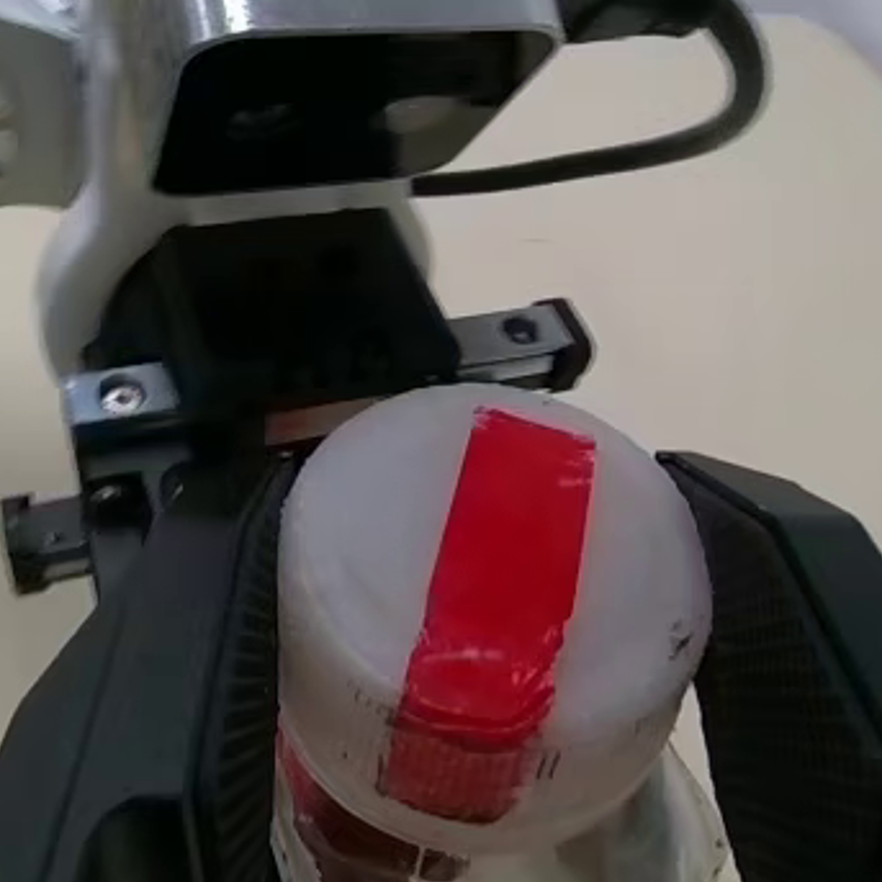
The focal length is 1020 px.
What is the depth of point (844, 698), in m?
0.07
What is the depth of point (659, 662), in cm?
8.1
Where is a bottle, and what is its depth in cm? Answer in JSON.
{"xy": [495, 831], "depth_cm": 8.3}
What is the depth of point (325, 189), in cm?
14.7
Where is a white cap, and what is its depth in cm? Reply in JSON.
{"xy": [505, 775], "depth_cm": 7.9}
